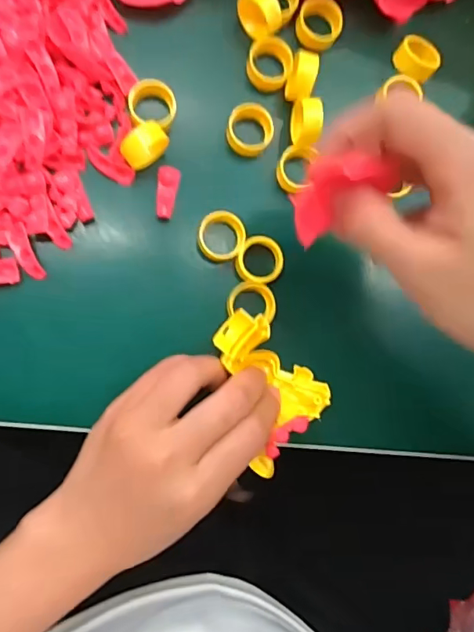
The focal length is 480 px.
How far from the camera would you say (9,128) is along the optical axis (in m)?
0.236

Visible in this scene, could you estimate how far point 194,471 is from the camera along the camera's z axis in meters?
0.214

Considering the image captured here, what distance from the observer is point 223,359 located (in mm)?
247

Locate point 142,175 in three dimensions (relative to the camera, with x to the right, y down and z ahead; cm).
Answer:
(-5.3, -7.8, 26.8)

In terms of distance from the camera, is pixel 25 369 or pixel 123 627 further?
pixel 123 627

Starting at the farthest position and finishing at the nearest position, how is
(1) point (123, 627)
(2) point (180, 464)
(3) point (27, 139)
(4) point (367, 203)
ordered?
(1) point (123, 627), (3) point (27, 139), (2) point (180, 464), (4) point (367, 203)

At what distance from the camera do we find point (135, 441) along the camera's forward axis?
0.216m

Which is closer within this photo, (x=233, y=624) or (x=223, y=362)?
(x=223, y=362)

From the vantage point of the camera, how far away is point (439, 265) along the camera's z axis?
0.181 meters

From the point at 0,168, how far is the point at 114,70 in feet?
0.268

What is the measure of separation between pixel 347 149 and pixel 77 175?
146 millimetres

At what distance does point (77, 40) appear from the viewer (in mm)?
250

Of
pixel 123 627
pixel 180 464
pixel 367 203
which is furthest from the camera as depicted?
pixel 123 627

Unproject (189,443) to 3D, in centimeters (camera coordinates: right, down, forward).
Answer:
(-2.1, 5.7, 21.5)

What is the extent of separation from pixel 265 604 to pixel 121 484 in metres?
0.204

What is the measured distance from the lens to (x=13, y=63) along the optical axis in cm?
23.2

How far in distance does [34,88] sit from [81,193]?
5.6 centimetres

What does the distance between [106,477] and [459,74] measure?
33.2 cm

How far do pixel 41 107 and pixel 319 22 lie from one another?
0.175m

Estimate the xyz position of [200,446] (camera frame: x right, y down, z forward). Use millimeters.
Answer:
(-17, 58, 216)

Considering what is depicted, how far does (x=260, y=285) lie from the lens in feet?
0.880

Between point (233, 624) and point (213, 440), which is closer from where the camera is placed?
point (213, 440)

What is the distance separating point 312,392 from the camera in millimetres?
264
